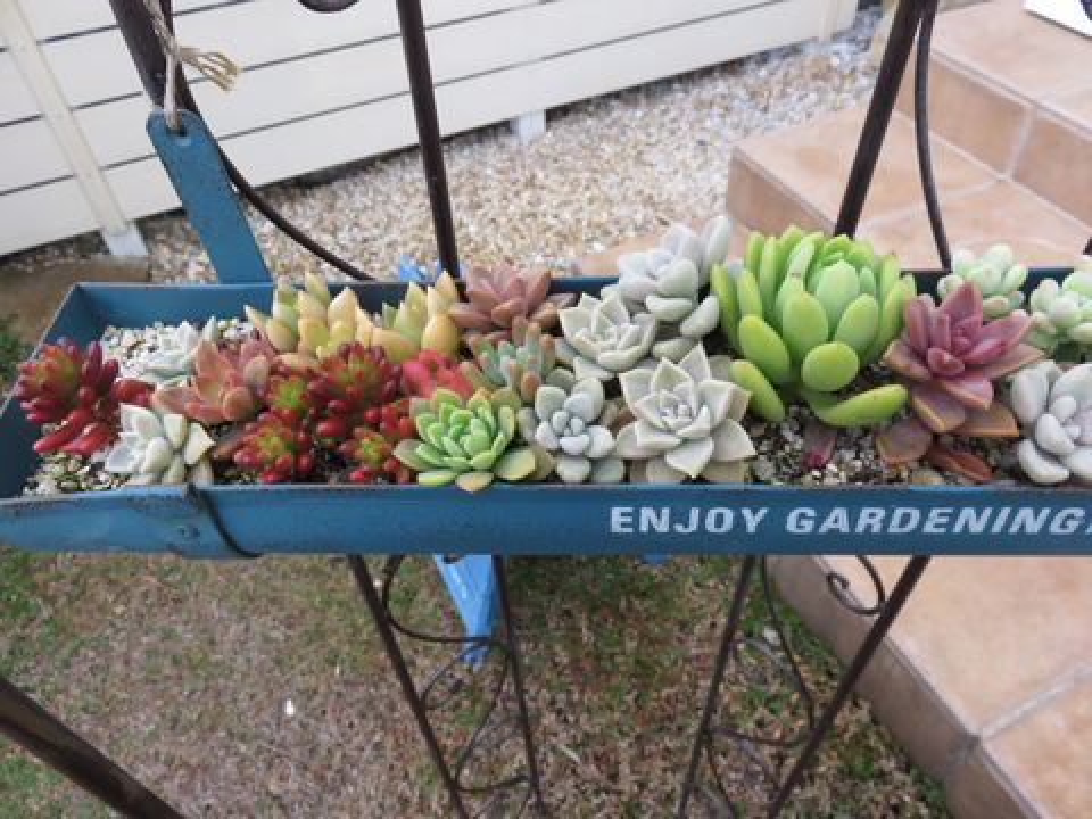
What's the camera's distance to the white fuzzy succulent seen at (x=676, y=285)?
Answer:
46.5cm.
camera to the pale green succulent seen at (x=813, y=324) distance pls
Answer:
43.8cm.
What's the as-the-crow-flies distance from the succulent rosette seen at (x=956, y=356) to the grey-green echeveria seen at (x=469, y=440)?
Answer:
20.7cm.
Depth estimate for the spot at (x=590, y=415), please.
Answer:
45.7cm.
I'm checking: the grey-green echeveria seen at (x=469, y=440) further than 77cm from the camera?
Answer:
No.
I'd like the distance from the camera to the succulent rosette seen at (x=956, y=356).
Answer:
43.5cm.
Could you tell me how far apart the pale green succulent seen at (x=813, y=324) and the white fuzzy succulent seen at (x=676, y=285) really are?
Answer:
6.4cm.
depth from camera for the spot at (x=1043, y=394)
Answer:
43.7cm.
